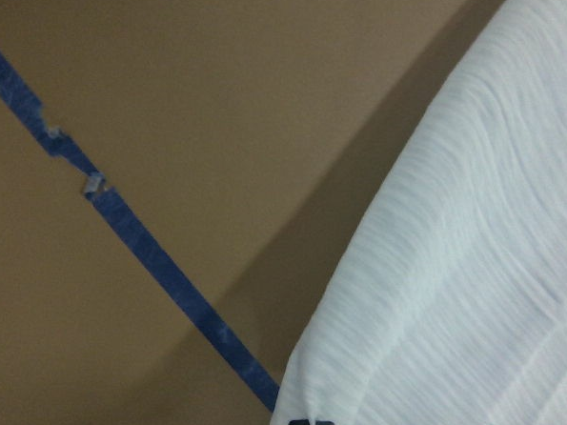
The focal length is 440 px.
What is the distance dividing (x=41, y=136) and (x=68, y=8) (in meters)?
0.048

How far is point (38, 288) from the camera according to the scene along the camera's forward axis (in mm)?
170

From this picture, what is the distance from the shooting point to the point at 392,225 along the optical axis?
188 millimetres

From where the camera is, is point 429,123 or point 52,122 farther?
point 429,123

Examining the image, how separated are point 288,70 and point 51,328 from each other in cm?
14.0

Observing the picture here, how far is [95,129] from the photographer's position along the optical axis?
168mm

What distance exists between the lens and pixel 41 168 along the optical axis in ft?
0.543

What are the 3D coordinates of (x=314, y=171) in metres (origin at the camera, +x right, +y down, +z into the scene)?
(0.014, -0.018, 0.192)

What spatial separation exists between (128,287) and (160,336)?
2.5 centimetres

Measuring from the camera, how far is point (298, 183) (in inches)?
7.52

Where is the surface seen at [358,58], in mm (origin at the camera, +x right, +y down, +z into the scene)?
(33, -67, 192)

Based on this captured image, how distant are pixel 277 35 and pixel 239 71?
0.022m

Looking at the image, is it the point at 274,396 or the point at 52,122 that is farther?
the point at 274,396

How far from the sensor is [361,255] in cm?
18.0

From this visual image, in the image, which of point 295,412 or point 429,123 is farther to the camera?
point 429,123

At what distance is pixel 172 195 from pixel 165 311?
4.8cm

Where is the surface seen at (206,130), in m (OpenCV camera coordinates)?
(-0.031, -0.033, 0.179)

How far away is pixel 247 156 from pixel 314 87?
42mm

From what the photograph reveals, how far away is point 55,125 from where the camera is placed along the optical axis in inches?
6.49

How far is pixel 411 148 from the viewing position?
0.195m

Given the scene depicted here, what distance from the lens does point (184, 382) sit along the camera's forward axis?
18.8 cm
